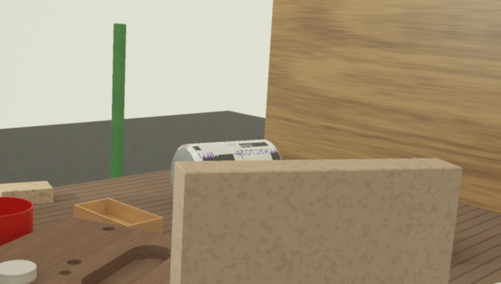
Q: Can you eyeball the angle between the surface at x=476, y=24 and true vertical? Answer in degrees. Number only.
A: 0
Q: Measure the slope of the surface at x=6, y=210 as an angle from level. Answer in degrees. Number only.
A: 90
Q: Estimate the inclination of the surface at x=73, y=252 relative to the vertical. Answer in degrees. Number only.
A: 90
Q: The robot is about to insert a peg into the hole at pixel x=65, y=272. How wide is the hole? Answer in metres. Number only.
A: 0.009
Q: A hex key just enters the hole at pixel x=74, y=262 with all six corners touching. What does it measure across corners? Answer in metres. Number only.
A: 0.011
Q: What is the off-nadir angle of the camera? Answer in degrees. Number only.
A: 79
